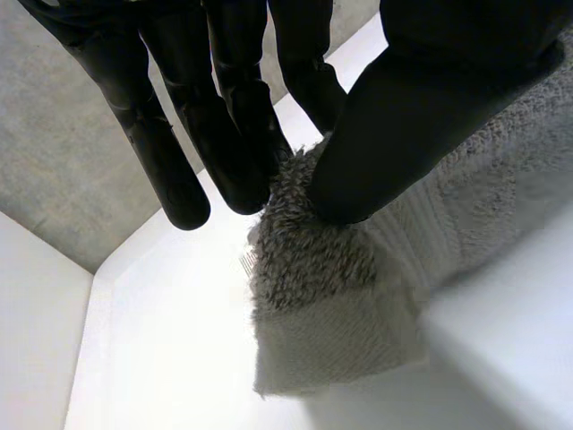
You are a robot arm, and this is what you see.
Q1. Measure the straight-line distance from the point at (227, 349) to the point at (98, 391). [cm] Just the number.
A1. 20.4

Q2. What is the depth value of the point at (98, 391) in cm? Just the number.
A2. 39.8

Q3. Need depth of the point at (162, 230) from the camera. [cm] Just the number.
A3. 63.8

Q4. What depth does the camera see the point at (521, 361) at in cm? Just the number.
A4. 17.5

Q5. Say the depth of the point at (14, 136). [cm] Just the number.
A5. 61.6

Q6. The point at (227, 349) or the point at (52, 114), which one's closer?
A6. point at (227, 349)

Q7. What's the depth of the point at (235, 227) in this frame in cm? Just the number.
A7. 46.6

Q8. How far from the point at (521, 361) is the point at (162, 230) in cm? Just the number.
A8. 58.0

